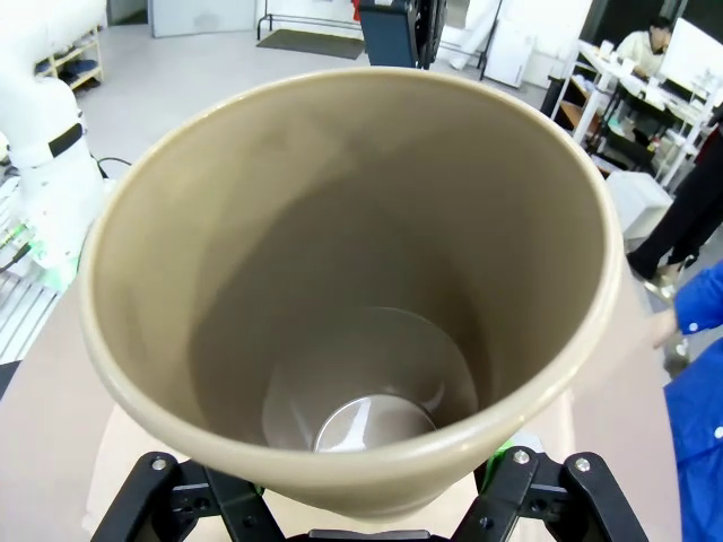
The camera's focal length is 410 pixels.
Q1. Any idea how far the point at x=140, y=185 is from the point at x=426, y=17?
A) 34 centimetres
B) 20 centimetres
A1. B

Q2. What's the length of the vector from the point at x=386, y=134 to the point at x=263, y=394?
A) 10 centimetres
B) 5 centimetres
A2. A

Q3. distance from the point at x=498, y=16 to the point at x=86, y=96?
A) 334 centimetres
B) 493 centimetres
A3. A

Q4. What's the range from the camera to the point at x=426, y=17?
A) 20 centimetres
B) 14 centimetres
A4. A

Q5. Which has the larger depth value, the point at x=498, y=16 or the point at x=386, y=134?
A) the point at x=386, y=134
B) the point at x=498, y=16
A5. B

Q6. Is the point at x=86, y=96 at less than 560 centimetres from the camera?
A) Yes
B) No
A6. A

